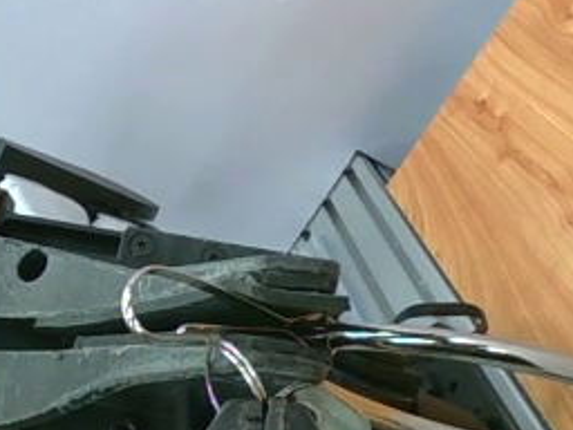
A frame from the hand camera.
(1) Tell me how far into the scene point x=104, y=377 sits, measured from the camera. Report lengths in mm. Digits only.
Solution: 179
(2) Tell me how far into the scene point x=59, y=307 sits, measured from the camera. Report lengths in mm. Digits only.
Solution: 195
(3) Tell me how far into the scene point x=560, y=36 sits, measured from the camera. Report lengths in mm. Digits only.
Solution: 584
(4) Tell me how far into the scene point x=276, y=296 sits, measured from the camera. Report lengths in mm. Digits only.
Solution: 166
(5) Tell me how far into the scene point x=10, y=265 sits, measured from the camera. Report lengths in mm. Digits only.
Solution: 206
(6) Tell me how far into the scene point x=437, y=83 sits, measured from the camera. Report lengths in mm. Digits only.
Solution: 715
